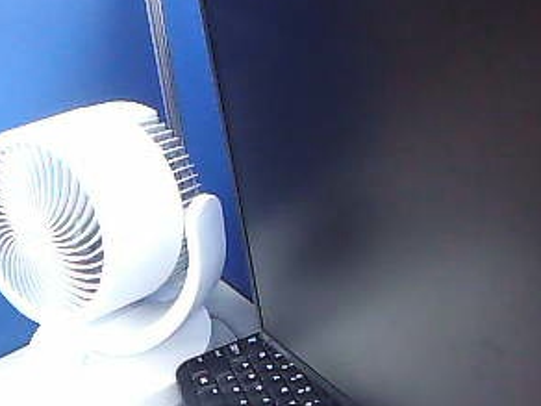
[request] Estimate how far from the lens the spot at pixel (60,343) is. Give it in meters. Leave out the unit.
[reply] 0.900
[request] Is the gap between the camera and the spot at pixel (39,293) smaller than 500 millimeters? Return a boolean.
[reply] false
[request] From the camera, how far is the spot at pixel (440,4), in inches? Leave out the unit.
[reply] 14.2
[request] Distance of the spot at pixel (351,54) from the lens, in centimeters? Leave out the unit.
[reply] 42.4
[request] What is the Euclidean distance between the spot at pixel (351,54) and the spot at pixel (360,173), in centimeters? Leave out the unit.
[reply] 7.0
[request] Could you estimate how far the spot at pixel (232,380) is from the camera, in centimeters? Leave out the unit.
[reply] 80.4
